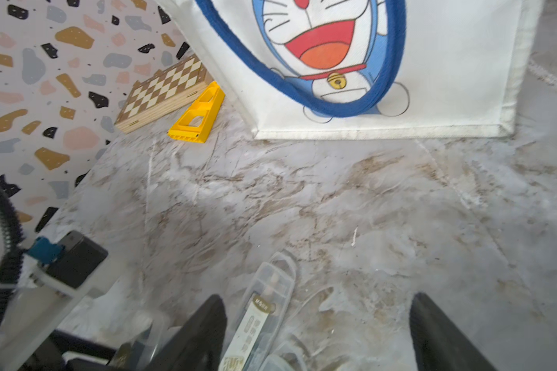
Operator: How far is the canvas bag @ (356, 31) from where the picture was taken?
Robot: 21.5cm
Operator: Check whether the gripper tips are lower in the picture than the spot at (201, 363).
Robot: no
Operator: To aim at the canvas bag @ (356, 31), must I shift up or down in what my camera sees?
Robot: up
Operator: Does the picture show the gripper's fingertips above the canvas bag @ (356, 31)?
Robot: no
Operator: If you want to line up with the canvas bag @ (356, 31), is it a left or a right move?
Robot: right
